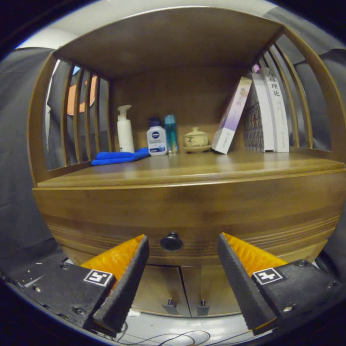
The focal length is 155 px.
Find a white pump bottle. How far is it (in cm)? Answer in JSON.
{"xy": [125, 129], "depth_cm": 43.1}
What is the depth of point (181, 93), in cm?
46.1
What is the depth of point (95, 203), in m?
0.17
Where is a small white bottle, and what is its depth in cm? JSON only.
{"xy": [157, 137], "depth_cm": 46.2}
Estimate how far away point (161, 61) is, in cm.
37.0
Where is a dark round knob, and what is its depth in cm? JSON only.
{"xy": [171, 241], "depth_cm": 15.1}
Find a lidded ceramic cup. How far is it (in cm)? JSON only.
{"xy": [196, 139], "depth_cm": 41.4}
